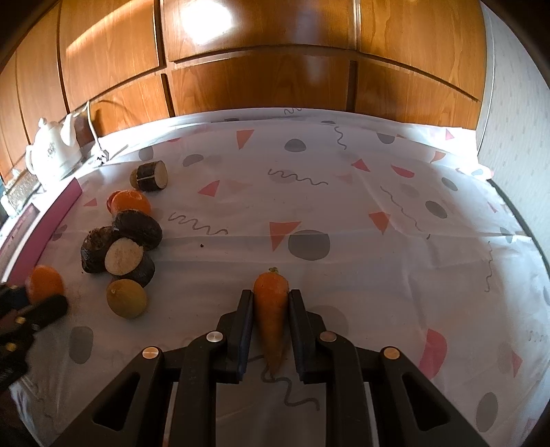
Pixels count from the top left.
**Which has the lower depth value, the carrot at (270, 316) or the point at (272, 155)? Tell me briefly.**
I'd say the carrot at (270, 316).

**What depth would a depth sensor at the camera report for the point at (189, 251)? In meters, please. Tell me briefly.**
I'd estimate 0.154 metres.

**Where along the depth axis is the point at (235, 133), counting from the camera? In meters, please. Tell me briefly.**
Estimated at 0.266 metres.

